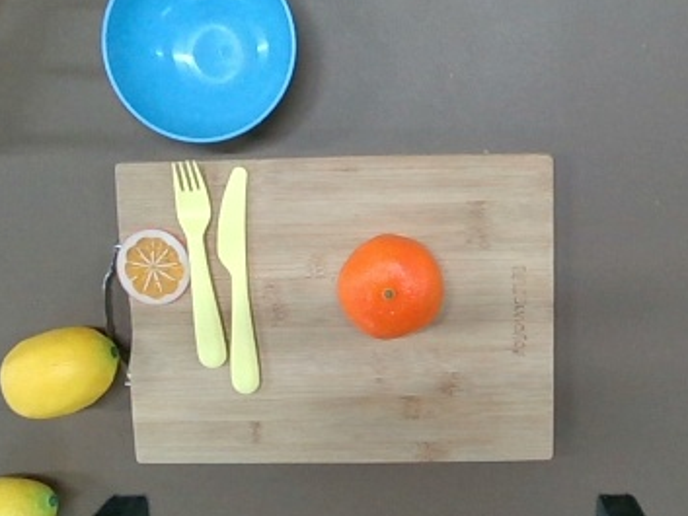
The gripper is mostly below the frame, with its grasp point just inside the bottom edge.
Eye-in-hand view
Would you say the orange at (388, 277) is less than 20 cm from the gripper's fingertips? No
